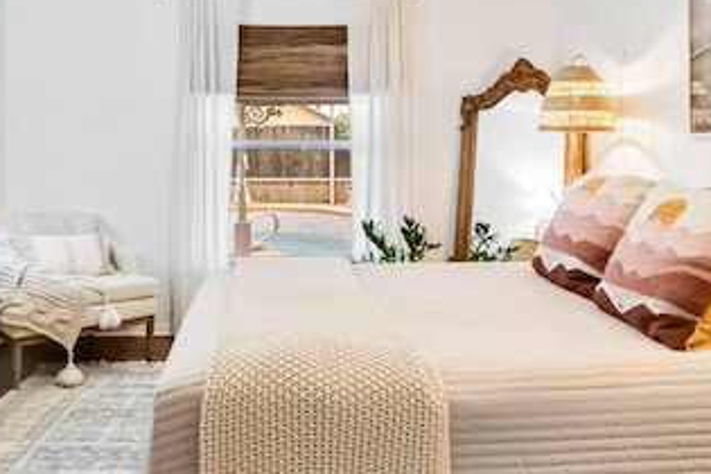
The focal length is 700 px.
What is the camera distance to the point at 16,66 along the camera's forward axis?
4304 millimetres

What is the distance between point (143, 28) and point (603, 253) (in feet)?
10.5

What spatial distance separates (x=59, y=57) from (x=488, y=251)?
9.91ft

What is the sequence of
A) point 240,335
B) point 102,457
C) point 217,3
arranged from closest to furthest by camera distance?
point 240,335
point 102,457
point 217,3

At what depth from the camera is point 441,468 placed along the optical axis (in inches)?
56.3

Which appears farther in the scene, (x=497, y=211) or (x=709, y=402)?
(x=497, y=211)

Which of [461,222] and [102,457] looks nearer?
[102,457]

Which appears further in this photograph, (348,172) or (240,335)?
(348,172)

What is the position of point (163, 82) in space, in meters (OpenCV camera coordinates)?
(-1.25, -1.00, 4.40)

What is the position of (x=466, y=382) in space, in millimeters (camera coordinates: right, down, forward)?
(223, 297, 1512)

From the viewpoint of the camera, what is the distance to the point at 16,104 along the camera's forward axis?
4339mm

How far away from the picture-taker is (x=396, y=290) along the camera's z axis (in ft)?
8.50

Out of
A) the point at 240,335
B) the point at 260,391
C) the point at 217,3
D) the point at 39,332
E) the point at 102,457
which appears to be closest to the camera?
the point at 260,391

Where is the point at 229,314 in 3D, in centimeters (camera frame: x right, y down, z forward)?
(-35, 21, 192)

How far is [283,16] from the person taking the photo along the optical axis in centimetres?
446

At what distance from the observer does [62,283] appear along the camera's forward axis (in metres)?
3.47

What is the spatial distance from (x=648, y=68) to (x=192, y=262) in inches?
110

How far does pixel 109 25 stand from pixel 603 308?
354 cm

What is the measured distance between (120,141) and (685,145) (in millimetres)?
3214

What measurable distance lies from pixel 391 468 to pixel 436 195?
3374 mm

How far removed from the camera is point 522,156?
4482 mm

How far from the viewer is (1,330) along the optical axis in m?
3.42

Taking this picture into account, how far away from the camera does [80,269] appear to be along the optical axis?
3966 mm
